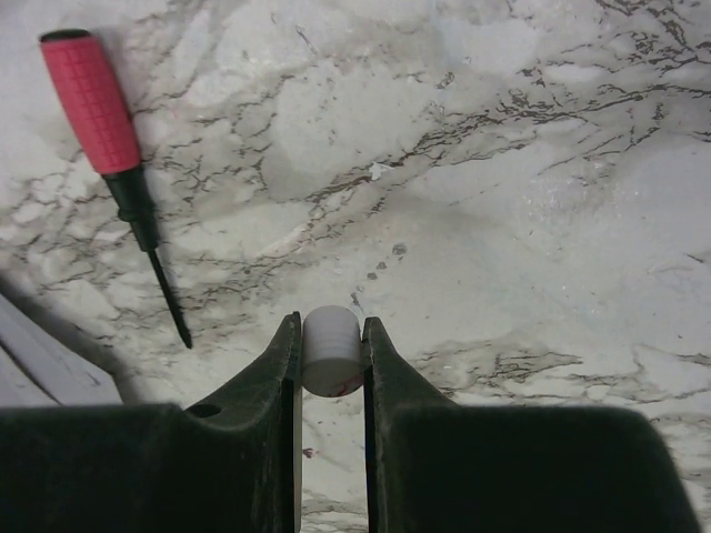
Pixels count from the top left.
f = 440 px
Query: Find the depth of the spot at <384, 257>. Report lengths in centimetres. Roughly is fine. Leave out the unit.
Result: 20
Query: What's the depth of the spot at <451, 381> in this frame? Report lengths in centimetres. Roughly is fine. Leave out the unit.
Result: 23
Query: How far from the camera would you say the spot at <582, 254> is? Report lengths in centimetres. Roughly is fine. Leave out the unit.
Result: 18
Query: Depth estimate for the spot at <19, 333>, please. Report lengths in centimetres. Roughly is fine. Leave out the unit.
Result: 28
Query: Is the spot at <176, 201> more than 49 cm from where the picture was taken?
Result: No
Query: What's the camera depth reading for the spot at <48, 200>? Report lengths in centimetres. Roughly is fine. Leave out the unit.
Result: 23
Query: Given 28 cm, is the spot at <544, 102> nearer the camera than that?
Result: Yes
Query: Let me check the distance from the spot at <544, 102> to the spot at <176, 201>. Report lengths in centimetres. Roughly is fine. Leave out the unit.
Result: 17
